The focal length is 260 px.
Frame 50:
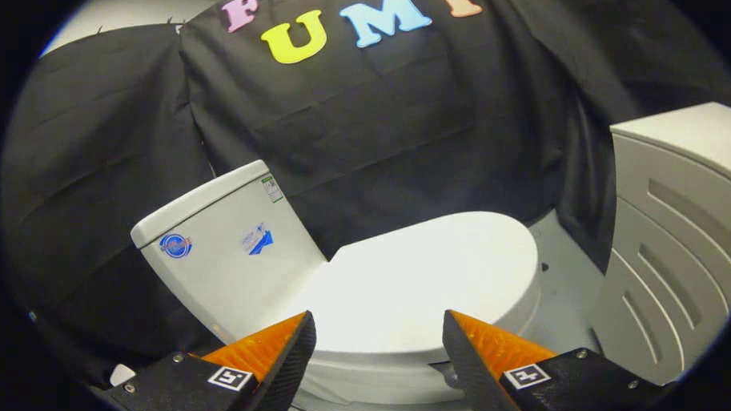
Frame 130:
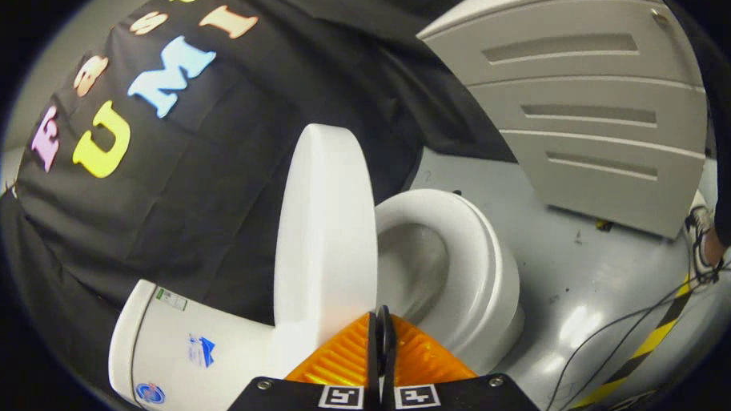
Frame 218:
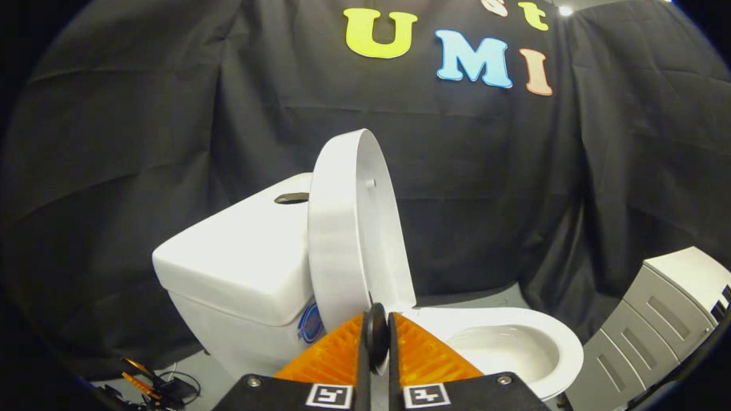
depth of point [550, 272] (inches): 43.2
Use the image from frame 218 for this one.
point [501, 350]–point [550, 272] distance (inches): 38.1
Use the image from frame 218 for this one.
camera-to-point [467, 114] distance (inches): 38.6
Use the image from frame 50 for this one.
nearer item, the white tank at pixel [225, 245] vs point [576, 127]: white tank at pixel [225, 245]
